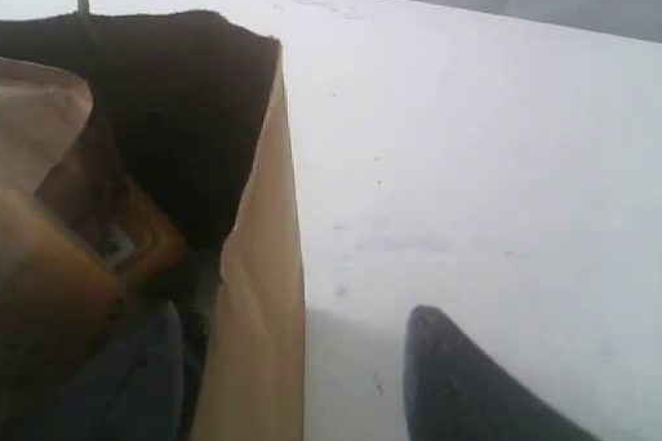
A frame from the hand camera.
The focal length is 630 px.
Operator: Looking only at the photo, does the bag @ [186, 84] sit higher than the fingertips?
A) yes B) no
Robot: A) yes
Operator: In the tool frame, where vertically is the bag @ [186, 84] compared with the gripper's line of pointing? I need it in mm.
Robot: Up: 20 mm.
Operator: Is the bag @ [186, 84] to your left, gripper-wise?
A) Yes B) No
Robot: A) Yes
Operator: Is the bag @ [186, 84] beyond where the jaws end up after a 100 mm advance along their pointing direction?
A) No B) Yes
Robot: B) Yes
